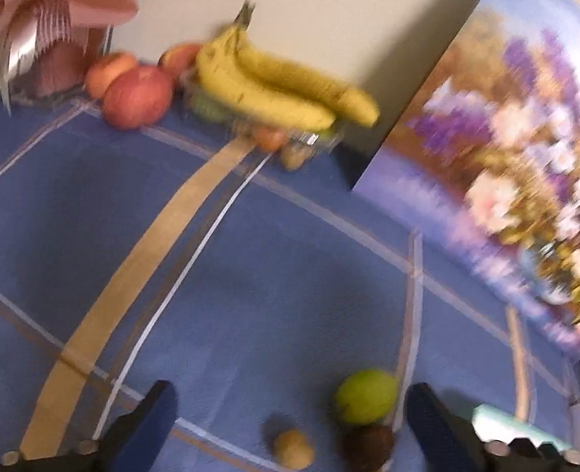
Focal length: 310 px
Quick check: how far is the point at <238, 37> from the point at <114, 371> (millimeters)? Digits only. 350
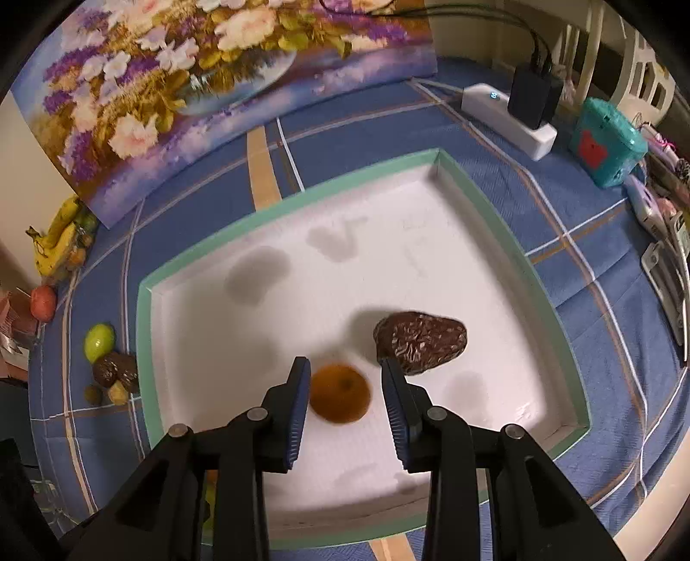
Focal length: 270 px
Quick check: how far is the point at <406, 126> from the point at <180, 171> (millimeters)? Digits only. 310
